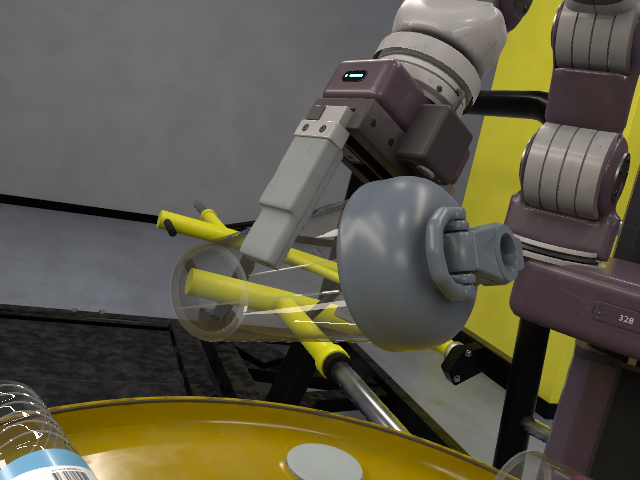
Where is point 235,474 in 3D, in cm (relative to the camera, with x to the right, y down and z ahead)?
(-6.3, 17.5, 44.7)

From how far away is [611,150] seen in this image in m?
0.67

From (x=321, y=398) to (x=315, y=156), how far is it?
2.14 meters

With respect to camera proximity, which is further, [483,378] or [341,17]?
[341,17]

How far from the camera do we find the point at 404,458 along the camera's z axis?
52.3 centimetres

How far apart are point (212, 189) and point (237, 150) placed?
17.41 inches

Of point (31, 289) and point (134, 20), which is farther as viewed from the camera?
point (134, 20)

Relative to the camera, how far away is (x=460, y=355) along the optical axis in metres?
1.97

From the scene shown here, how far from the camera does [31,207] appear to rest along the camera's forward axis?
5214 mm

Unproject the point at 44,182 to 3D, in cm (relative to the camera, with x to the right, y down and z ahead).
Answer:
(-239.5, -50.0, 521.8)

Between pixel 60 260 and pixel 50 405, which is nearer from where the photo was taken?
pixel 50 405

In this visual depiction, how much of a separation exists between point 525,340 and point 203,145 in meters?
4.34

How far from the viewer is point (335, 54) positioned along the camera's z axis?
19.134 ft

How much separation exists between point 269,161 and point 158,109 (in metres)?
1.14

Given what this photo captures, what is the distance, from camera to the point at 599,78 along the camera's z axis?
2.158 feet

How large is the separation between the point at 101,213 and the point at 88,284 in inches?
81.45

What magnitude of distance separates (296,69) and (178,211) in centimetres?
175.9

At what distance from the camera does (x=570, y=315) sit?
66.7 cm

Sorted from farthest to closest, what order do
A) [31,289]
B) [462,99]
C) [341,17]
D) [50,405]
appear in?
[341,17], [31,289], [50,405], [462,99]

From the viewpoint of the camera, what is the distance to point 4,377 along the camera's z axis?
6.781ft

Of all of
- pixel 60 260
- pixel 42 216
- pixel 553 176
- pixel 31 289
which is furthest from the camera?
pixel 42 216

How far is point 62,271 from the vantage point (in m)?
3.66

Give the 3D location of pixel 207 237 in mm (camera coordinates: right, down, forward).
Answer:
(-490, -11, 2613)
